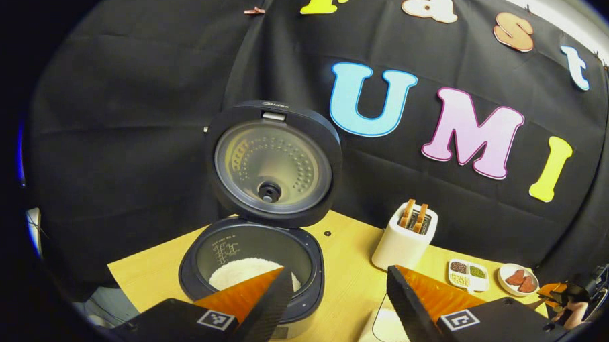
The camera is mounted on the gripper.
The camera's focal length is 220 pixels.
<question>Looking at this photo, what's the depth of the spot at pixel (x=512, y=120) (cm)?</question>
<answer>about 48.7 centimeters</answer>
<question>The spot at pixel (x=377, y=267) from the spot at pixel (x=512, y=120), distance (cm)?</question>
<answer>about 77.6 centimeters</answer>
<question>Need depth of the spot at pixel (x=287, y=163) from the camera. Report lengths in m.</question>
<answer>about 0.355 meters</answer>
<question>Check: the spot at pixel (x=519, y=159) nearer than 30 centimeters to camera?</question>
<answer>nope</answer>
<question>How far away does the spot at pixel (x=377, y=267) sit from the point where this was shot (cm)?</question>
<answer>about 50.9 centimeters</answer>
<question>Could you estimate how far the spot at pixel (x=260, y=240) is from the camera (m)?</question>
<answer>about 0.411 meters</answer>
